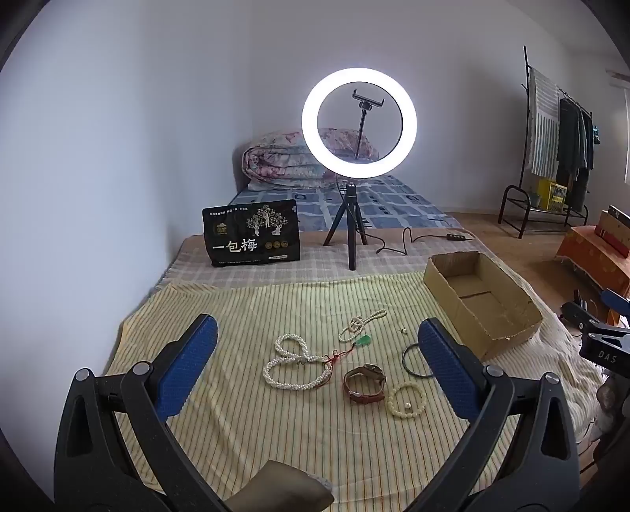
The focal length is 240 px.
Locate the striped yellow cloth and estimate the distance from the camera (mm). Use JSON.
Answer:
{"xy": [244, 414], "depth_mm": 261}

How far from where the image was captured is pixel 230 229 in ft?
1.853

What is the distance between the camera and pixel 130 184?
1.311ft

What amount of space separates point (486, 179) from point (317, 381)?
227.9cm

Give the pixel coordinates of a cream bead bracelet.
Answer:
(406, 401)

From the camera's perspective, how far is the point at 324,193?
4.010ft

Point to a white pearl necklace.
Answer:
[293, 362]

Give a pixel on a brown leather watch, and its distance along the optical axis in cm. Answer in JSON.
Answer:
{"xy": [364, 384], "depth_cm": 30.6}

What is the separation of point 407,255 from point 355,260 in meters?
0.157

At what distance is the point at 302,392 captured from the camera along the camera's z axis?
29.8 cm

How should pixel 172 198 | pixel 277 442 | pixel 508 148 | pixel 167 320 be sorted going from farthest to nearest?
pixel 508 148 > pixel 172 198 > pixel 167 320 > pixel 277 442

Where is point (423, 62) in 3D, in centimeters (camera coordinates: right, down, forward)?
(82.3, -142.3, 131.6)

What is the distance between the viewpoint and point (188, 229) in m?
0.704

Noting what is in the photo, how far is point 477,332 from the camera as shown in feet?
1.019

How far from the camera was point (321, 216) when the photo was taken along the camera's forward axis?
92.5 centimetres

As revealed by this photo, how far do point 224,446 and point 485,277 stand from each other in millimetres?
616

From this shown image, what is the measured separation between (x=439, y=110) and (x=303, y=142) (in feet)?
3.975

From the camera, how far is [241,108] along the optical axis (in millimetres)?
1240

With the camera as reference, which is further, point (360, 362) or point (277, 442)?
point (360, 362)

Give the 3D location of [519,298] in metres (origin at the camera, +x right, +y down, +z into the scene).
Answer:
(0.428, 0.105, 0.369)

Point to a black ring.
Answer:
(412, 360)

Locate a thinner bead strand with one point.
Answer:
(360, 323)

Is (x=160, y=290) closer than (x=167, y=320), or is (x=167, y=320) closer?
(x=167, y=320)
